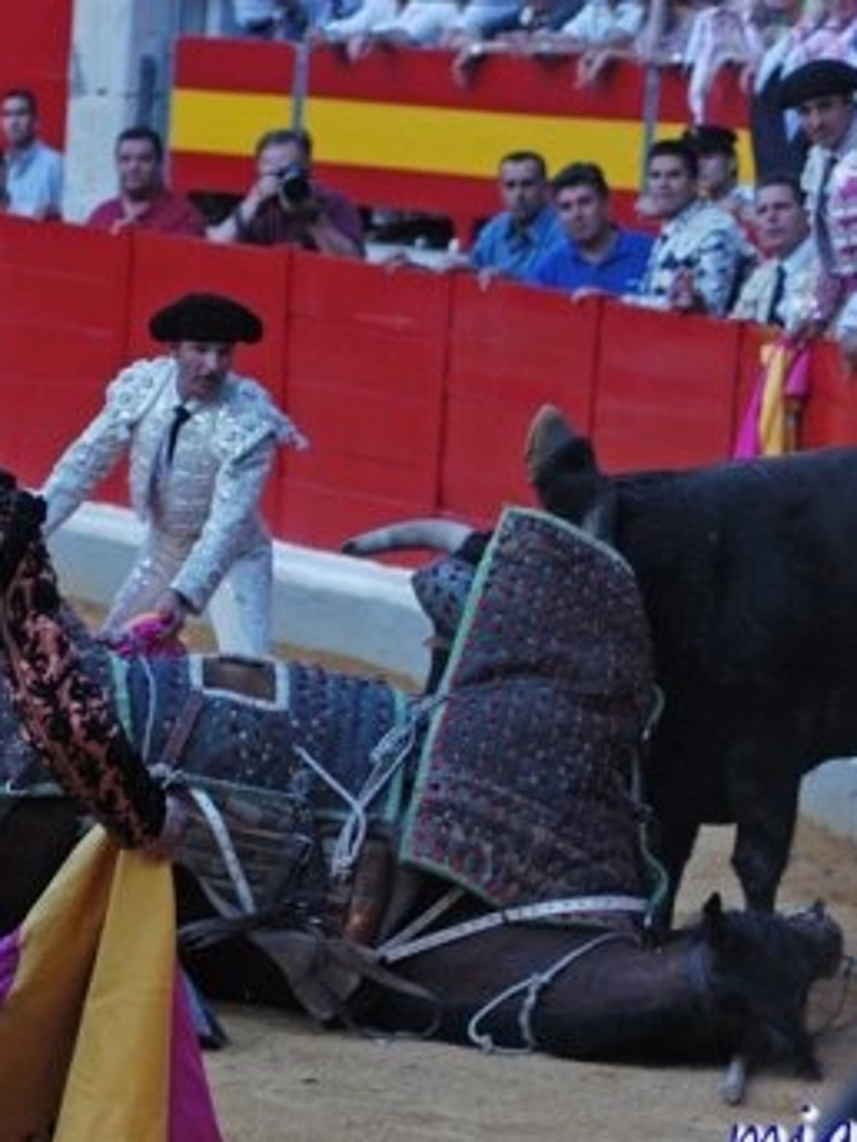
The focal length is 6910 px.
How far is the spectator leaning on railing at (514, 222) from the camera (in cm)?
2154.7
